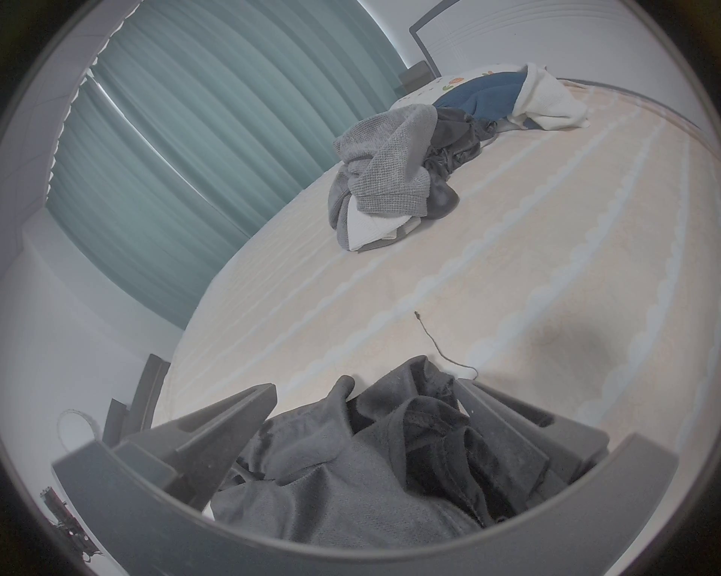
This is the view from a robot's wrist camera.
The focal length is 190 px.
Query: Could you estimate how far point (380,171) is from the camera in cm?
Result: 19.2 centimeters
Query: Which is nearer in depth, point (355,243) or point (266,292)?
Result: point (355,243)
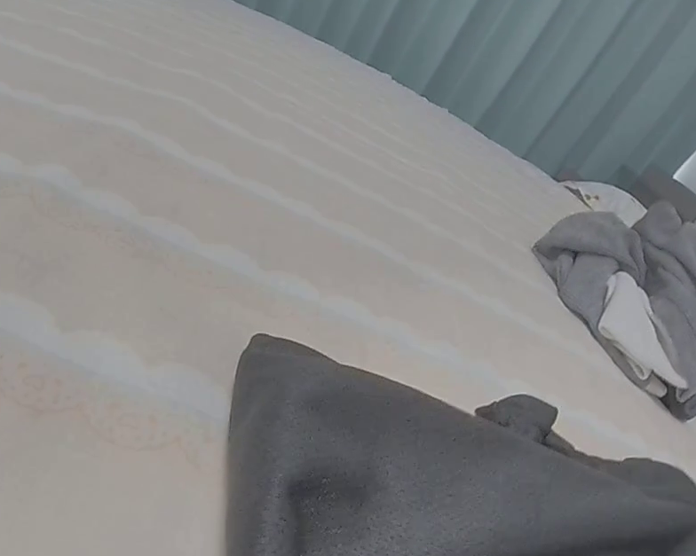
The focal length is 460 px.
Query: Could you estimate how far point (407,36) is from the camera in cm?
Result: 140.2 centimeters
Query: Which is nearer in depth, point (146,28) or point (87,231)?
Result: point (87,231)
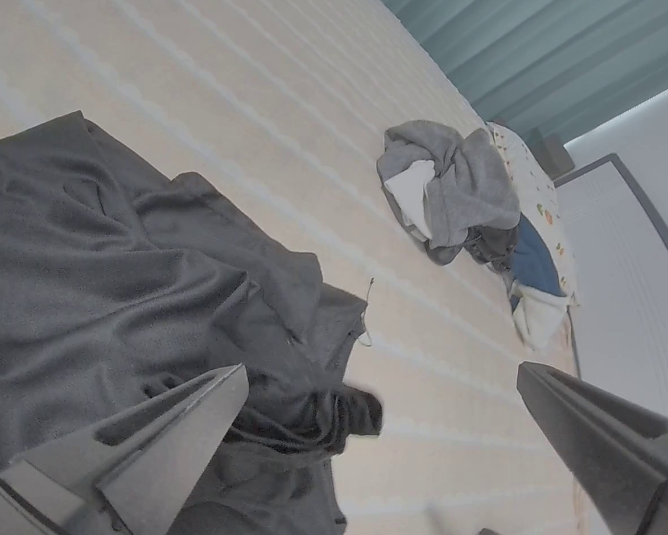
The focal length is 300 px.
Query: Could you estimate how far point (307,296) is from the camera in cm?
Result: 21.6 centimeters
Query: Which is nearer in depth, point (646,325) or point (249,222)?
Result: point (249,222)
